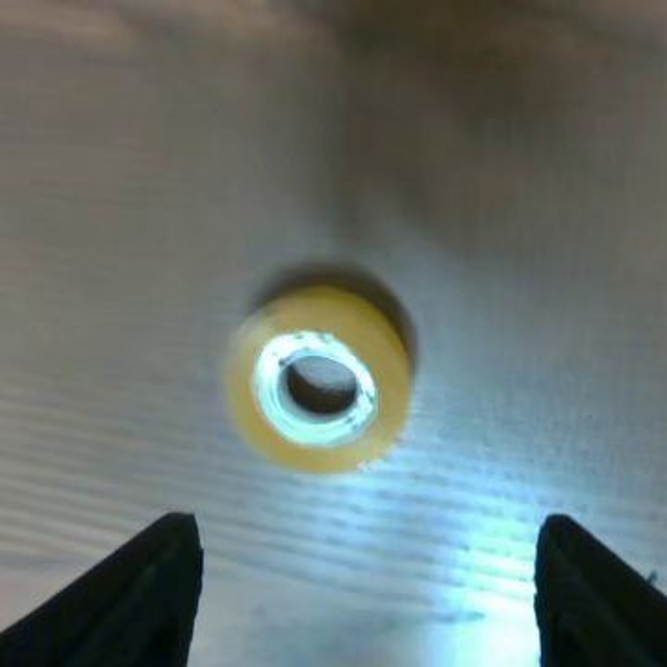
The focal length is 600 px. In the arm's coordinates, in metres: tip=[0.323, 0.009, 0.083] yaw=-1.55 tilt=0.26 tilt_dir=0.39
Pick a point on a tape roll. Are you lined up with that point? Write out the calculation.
Tape roll: pixel (321, 323)
Spot straight below the gripper: (385, 394)
Offset right in the image: about -0.019 m
Offset up in the image: about 0.020 m
Image right, in the arm's axes = (cos(yaw), sin(yaw)) = (cos(-1.55), sin(-1.55)) = (0.021, -1.000)
Image up, in the arm's axes = (-sin(yaw), cos(yaw)) = (1.000, 0.021)
Move = offset right * image right + offset up * image up = -0.019 * (0.021, -1.000) + 0.020 * (1.000, 0.021) = (0.020, 0.019) m
Goal = tip + move = (0.323, 0.009) + (0.020, 0.019) = (0.343, 0.028) m
Length of the move = sqrt(0.020^2 + 0.019^2) = 0.028 m
Lined up (within 0.02 m)? 0.028 >= 0.02, so no
